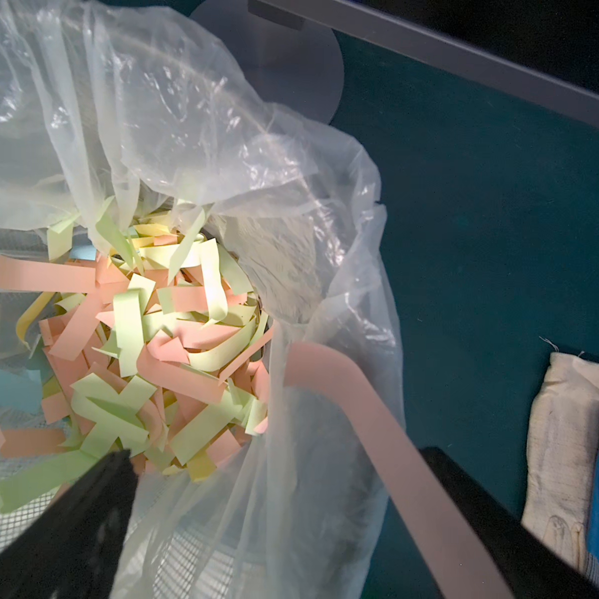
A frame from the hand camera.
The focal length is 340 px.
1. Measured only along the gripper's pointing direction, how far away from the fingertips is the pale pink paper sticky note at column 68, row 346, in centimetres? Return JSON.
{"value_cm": 14.8}
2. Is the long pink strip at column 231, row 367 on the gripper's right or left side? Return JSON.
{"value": "left"}
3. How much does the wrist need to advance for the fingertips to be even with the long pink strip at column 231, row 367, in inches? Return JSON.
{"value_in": 5.8}
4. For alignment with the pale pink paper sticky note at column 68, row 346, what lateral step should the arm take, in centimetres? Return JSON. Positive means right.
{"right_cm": -15.9}
